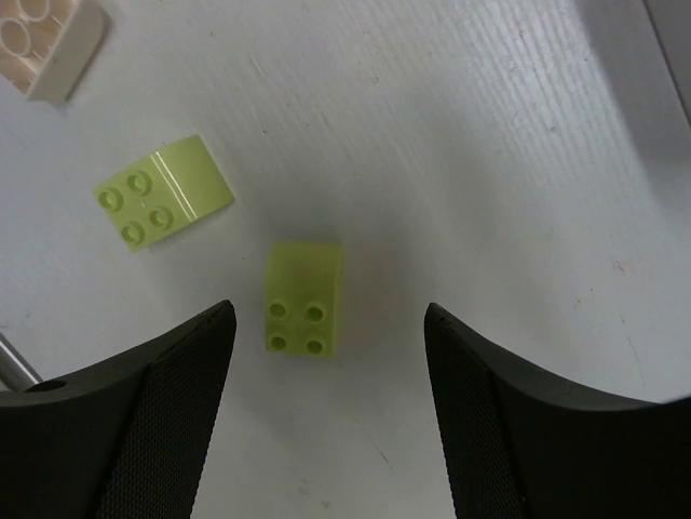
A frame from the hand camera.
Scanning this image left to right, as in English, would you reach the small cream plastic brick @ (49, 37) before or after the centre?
before
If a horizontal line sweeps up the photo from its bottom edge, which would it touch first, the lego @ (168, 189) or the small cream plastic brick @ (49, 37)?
the lego
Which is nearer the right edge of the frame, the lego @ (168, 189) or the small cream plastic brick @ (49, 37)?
the lego
